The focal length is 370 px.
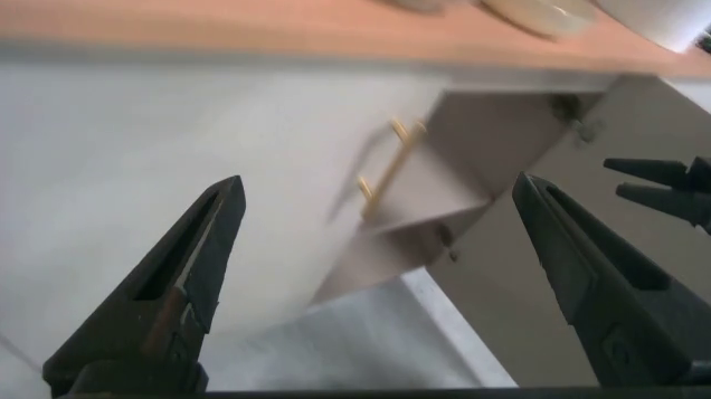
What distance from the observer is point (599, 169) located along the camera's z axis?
1.953 feet

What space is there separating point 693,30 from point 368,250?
71.2 cm

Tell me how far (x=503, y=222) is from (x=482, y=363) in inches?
17.73

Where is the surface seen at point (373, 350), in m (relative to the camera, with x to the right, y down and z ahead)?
(0.044, 0.359, 0.861)

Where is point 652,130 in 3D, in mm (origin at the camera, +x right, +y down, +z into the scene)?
(431, -101, 525)

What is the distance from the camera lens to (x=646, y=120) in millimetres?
528

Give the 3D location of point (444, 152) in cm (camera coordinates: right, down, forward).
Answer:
(19.7, -10.4, 80.9)

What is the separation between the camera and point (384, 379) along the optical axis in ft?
2.77

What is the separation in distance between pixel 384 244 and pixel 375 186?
22.38 inches

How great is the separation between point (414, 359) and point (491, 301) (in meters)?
0.24

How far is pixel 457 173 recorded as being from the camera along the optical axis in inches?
31.02

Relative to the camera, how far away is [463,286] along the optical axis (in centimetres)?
91.3

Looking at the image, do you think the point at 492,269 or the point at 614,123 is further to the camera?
the point at 492,269

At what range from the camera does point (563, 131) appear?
2.068 ft

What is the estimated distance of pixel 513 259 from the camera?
2.548 ft

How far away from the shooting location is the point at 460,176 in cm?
78.9

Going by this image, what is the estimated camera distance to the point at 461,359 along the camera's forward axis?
3.151ft

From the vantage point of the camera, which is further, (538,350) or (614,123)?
(538,350)

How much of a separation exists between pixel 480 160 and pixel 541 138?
0.15m

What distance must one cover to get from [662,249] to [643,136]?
0.18 metres

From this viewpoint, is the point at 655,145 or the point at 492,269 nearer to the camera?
the point at 655,145
